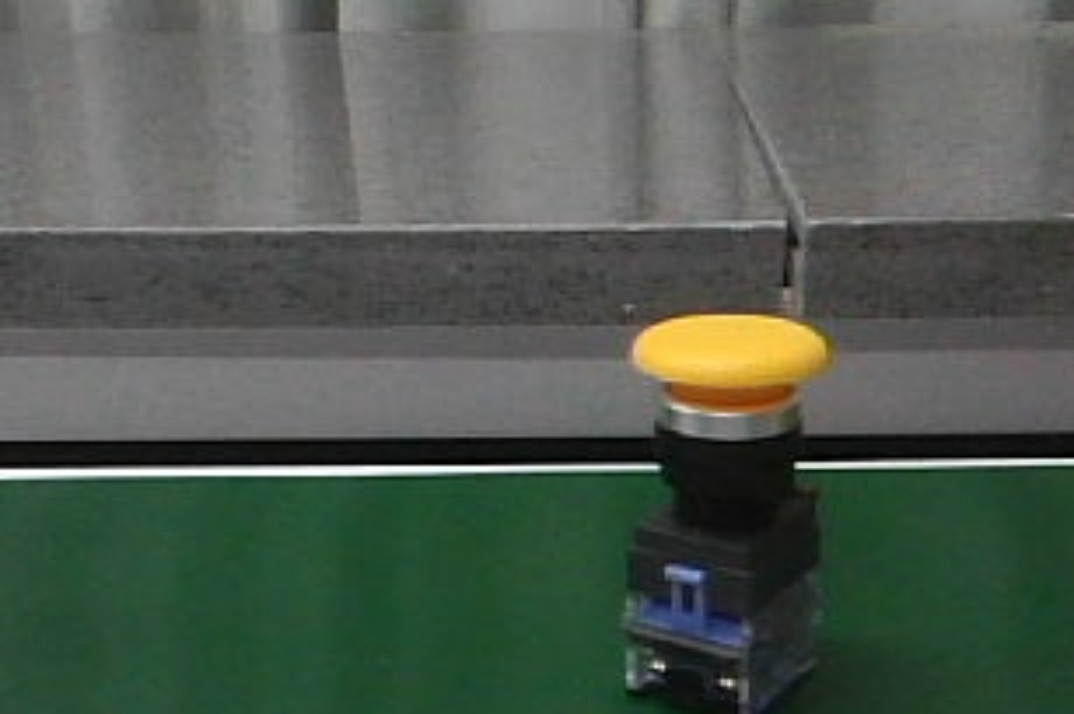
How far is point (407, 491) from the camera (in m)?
0.464
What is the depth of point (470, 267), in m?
0.647
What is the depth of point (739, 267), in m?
0.638
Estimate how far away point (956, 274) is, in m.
0.639
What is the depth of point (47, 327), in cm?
67.7
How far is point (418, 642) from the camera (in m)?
0.383
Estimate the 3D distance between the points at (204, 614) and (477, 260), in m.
0.288
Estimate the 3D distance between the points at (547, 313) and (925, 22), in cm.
71.9
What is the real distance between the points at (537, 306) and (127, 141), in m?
0.732
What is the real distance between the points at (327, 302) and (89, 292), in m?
0.090
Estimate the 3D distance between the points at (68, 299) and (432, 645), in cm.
34.0
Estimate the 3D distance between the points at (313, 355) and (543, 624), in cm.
32.3
